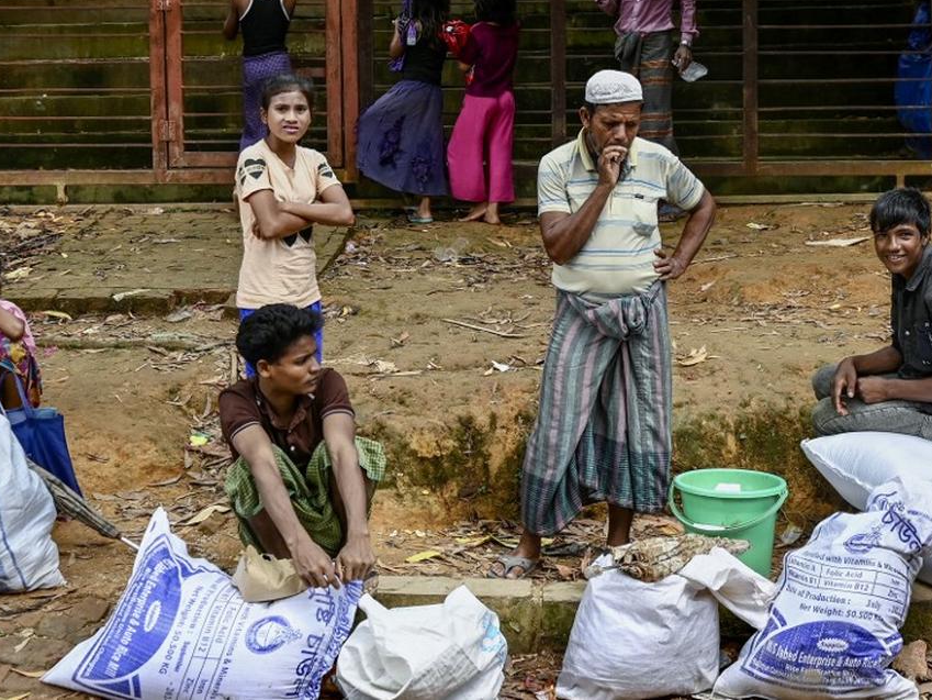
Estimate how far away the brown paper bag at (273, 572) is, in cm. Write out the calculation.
Edges: (233, 580), (302, 580)
Physical span ≈ 21.6 cm
Span in the image = 302 - 233 = 69 px
Focal length ≈ 1520 px
Depth = focal length × physical span / span in the image = 1520 × 21.6 / 69 = 475.8 cm
